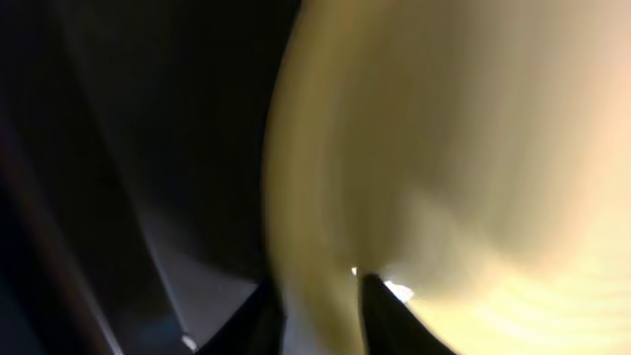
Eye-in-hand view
> I'm checking: the spot at (52, 40) further than 0.04 m from the camera? Reply YES or NO.
YES
> Depth estimate for the spot at (338, 145), please. Reply in plain English.
That's 0.091 m.
> How far does the camera sit from the spot at (178, 60)? Reply in plain English.
Maybe 0.079 m.
> Guess how far the spot at (375, 94) is from the lens. Reply in plain English.
0.088 m, roughly.
> Compute the norm of the vector from the spot at (302, 255) to the spot at (178, 60). Reply in plain English.
I'd say 0.063 m.
> What's the depth to the spot at (434, 183)? Reply in plain English.
About 0.098 m from the camera.
